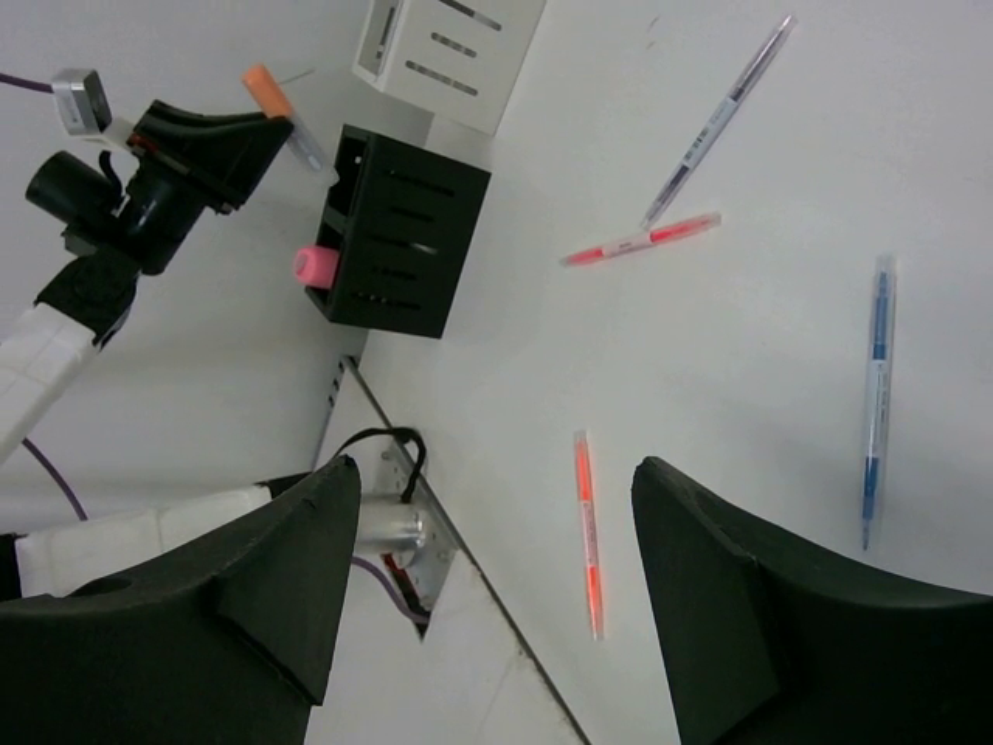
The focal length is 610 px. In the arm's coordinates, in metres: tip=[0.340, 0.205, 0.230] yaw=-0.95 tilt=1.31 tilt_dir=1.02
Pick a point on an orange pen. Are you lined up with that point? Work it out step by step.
Orange pen: at (588, 533)
Where the gripper would land if it went straight down: (921, 495)
Error right in the picture ≈ -0.226 m
Error up in the picture ≈ -0.015 m
Picture right, in the arm's axes = (cos(yaw), sin(yaw)) = (cos(-0.95), sin(-0.95)) = (0.582, -0.813)
Picture up, in the arm's axes = (-sin(yaw), cos(yaw)) = (0.813, 0.582)
Move = error right × picture right + error up × picture up = -0.226 × (0.582, -0.813) + (-0.015) × (0.813, 0.582) = (-0.144, 0.175) m
Goal = tip + move = (0.340, 0.205) + (-0.144, 0.175) = (0.196, 0.380) m
Length of the move = √((-0.144)² + 0.175²) = 0.227 m
Lined up (within 0.02 m)? 0.227 ≥ 0.02, so no
